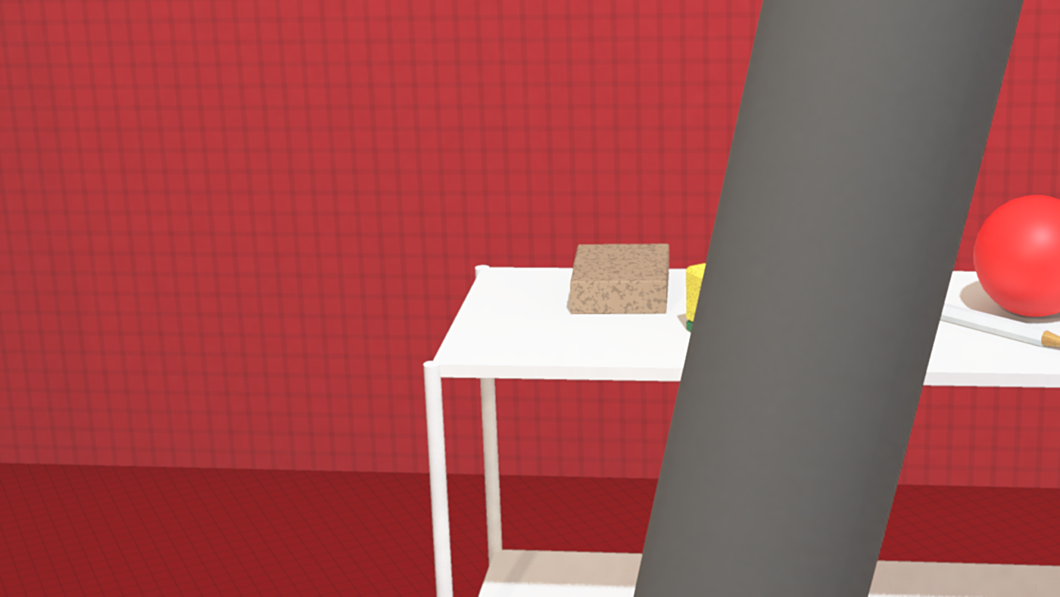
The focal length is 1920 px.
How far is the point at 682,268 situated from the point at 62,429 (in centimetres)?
113.0

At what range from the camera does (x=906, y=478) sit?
3.18m

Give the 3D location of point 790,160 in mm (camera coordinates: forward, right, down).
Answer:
(337, 46, -24)

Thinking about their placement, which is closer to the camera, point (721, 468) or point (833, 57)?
point (833, 57)

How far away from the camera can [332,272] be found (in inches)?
125.92

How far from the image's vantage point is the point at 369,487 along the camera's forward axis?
324.5cm

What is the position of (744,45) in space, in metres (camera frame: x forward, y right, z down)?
(2.981, 0.333, -0.393)

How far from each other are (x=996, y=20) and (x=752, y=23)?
267.9cm

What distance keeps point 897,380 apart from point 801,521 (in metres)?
0.03

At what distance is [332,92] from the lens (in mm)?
3098

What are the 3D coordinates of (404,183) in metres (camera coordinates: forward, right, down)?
(3.131, -0.204, -0.187)

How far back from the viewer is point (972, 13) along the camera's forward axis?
32.6 centimetres

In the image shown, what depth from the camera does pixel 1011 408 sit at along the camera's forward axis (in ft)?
10.21

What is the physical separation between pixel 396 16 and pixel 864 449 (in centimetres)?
274.6

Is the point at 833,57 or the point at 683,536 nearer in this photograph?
the point at 833,57

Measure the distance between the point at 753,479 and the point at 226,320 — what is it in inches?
116.25

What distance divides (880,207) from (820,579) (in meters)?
0.07

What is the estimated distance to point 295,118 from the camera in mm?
3121

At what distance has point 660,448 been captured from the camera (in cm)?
321.9

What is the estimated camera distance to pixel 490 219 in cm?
313.0
